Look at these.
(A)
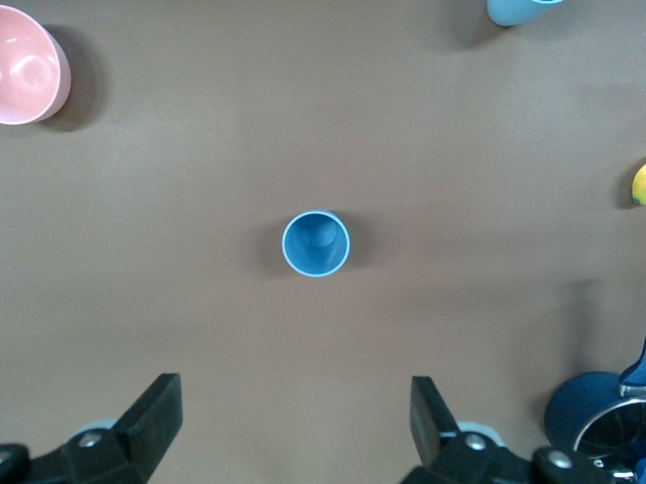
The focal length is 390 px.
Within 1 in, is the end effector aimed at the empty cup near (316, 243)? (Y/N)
Y

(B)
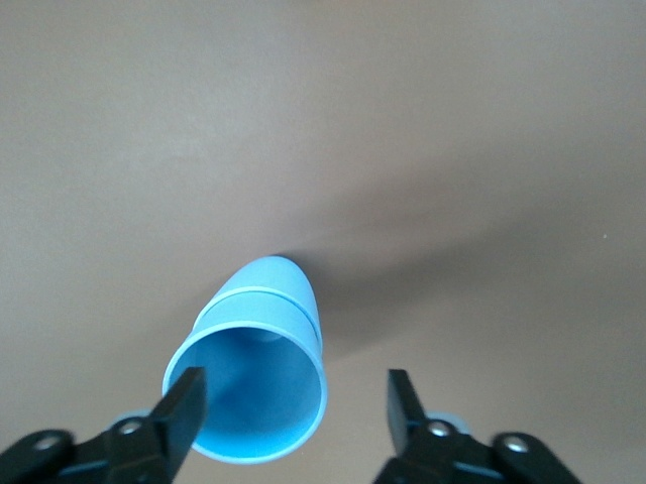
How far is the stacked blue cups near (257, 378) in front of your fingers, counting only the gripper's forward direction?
3.1 in

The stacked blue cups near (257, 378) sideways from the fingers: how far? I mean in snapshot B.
1.2 in left

